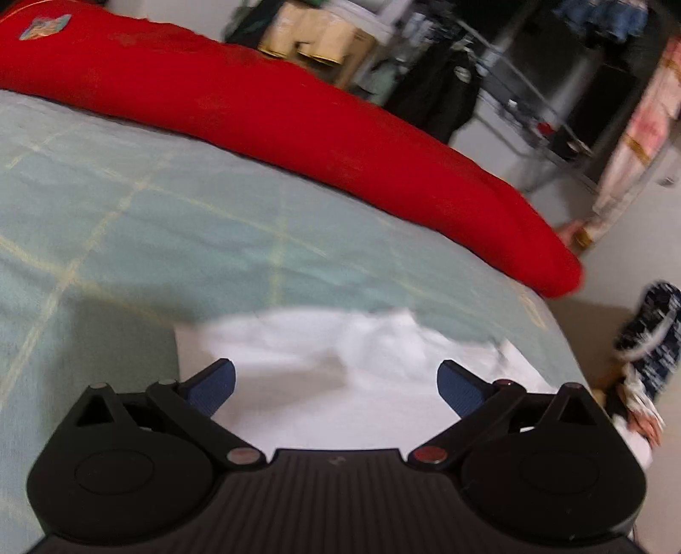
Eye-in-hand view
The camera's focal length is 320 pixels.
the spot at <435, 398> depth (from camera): 0.24 meters
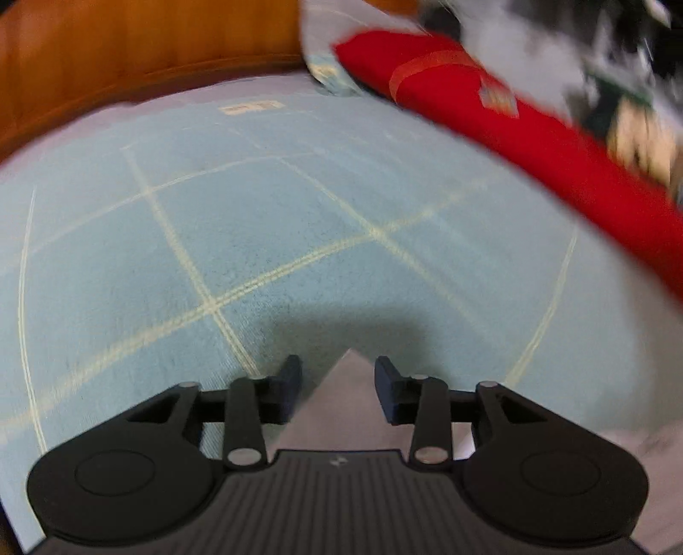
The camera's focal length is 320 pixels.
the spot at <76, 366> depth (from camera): 0.14 meters
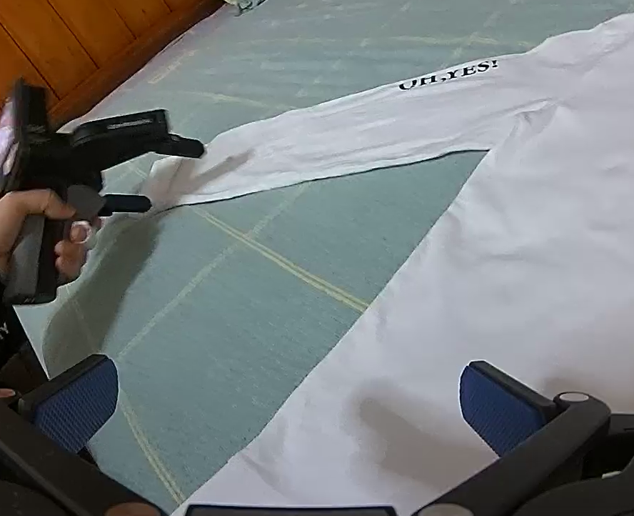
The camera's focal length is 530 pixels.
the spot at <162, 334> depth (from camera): 0.36 meters
